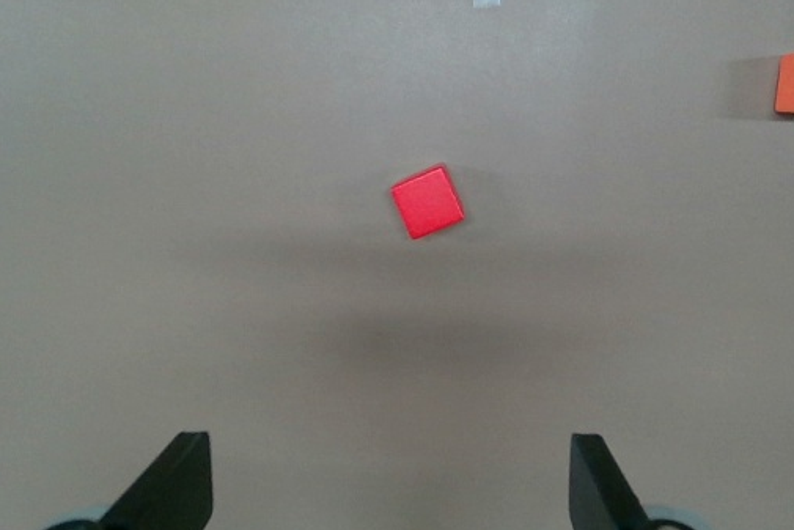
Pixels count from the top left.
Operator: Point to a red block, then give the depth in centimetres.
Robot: (426, 203), 51.8 cm
